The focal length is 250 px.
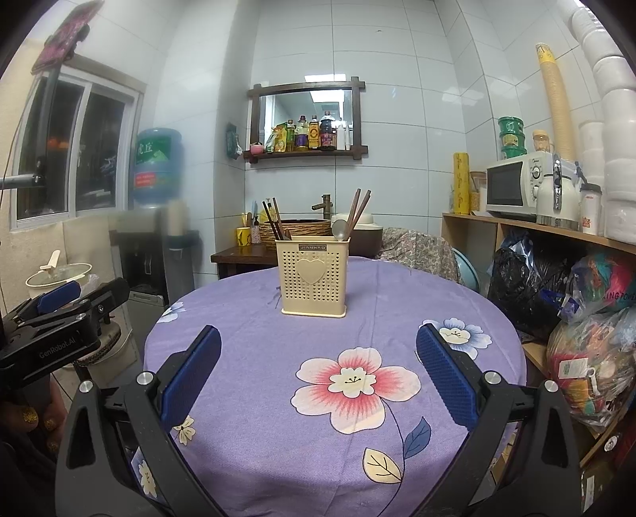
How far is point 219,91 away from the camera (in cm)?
101.6

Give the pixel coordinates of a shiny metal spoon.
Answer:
[340,230]

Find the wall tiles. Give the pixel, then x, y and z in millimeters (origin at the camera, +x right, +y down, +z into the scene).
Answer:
[398,100], at (511, -1010, 1285)

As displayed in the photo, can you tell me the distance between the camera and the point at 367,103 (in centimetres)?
131.6

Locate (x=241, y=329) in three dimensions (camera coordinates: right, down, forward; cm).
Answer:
(-14.3, 13.4, 42.3)

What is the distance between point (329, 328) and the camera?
1.433 feet

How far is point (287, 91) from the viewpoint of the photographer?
52.48 inches

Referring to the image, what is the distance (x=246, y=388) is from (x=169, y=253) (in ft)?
3.158

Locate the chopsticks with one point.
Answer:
(362, 206)

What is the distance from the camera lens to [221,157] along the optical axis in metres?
1.166

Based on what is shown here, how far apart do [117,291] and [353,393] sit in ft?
0.891

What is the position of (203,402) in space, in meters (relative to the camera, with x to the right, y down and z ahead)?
(-0.139, 0.176, 0.233)

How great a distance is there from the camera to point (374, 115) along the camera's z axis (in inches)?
52.35

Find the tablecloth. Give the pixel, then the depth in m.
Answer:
[254, 338], 0.395 m

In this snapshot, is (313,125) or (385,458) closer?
(385,458)

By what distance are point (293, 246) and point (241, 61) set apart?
4.972 feet

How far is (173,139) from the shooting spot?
3.147ft

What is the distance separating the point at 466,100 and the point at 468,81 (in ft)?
0.472

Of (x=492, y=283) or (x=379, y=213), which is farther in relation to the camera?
(x=379, y=213)

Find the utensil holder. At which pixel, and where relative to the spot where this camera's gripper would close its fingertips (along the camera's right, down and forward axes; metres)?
[313,278], offset (-0.011, 0.006, 0.338)

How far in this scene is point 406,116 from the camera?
4.272 feet
